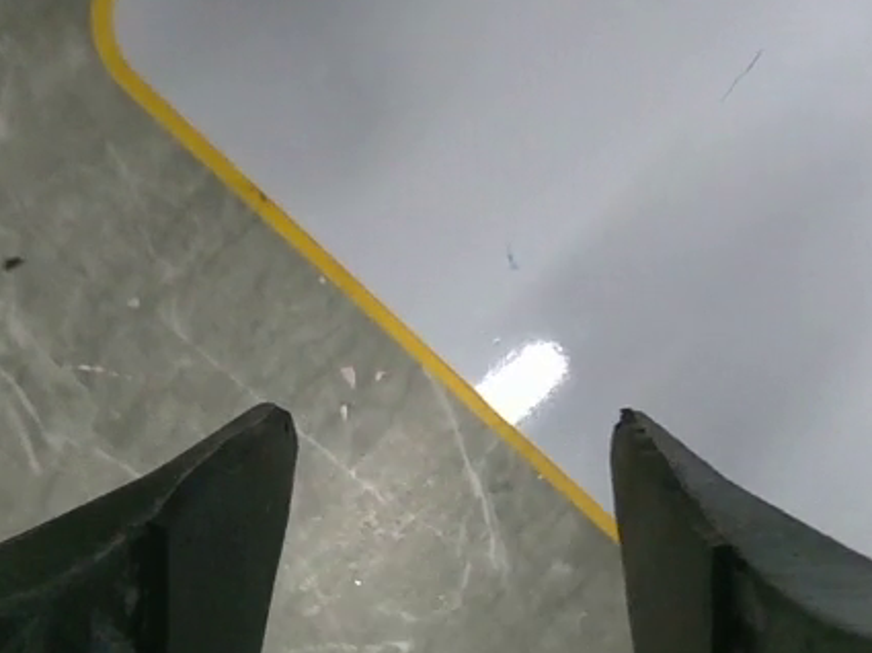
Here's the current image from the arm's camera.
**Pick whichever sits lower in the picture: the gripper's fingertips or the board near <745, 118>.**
the gripper's fingertips

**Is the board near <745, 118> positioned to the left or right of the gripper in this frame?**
right

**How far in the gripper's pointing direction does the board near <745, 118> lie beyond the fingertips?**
6.2 in

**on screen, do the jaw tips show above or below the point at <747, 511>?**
above

